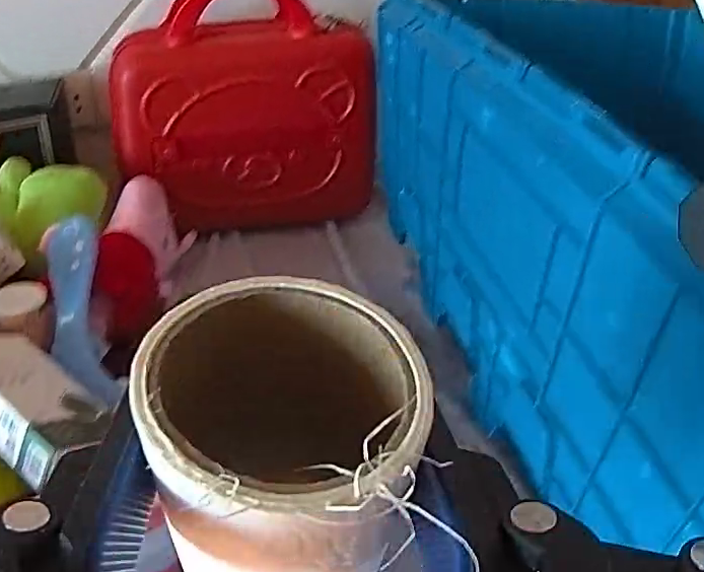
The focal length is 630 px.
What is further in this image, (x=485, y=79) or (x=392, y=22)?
(x=392, y=22)

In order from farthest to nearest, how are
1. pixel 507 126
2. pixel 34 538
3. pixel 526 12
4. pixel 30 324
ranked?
1. pixel 526 12
2. pixel 30 324
3. pixel 507 126
4. pixel 34 538

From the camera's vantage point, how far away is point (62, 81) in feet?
2.178

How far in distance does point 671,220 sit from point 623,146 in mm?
46

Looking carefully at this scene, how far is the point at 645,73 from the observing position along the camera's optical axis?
0.634m

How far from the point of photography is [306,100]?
63.0 cm

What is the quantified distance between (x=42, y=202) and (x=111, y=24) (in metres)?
0.267

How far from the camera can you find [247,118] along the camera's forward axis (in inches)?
24.59

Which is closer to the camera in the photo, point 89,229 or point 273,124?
point 89,229

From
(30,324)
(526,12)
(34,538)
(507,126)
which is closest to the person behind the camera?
(34,538)

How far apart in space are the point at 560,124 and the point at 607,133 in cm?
3.4

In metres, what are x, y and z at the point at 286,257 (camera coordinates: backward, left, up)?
(-0.689, 0.072, 0.032)

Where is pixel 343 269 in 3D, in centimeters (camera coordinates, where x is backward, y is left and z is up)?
(-67.6, 0.9, 1.8)

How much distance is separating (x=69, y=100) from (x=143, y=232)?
261 millimetres

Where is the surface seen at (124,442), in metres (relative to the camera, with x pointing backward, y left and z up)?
(-0.092, 0.035, -0.025)

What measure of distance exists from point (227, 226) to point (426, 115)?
0.315 meters

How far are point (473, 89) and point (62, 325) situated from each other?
349 millimetres

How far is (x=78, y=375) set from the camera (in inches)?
16.69

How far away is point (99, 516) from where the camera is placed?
0.076m

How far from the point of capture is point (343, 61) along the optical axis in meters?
0.618

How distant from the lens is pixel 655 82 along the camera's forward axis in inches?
25.32

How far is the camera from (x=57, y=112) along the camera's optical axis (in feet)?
2.047
